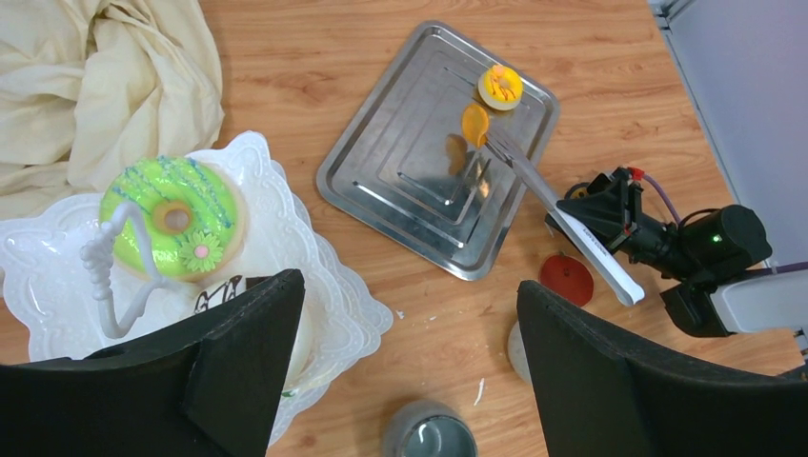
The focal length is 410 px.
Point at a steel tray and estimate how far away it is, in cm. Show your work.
Position in the image: (428, 189)
Edges: (365, 100), (522, 194)
Size in pixels = √((522 - 365)² + (194 - 100)²) = 183 px
True size ≈ 25.8 cm
Depth = focal length · true size / size in pixels = 410 · 25.8 / 183 = 57.8 cm
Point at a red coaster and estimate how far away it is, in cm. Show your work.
Position in the image: (565, 276)
Edges: (544, 263), (593, 292)
Size in pixels = √((593 - 544)² + (292 - 263)²) = 57 px
True size ≈ 8.3 cm
Depth = focal length · true size / size in pixels = 410 · 8.3 / 57 = 59.7 cm
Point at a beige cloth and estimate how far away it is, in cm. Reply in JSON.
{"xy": [111, 67], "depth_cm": 40.1}
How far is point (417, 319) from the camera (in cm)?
51.3
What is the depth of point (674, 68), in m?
0.76
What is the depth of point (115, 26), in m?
0.43
